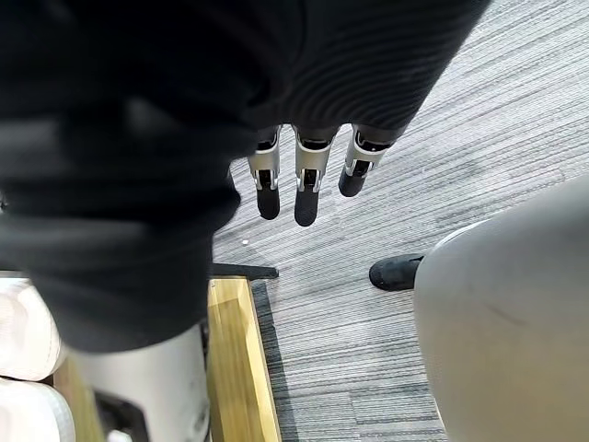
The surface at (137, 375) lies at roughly fifty-six millimetres from the camera.
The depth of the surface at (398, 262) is five hundred thirty millimetres.
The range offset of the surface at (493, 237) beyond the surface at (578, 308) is thirty-eight millimetres.
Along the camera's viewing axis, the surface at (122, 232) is forty-four millimetres out.
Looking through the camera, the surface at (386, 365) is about five hundred forty-one millimetres away.
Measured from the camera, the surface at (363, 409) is five hundred fifty-one millimetres away.
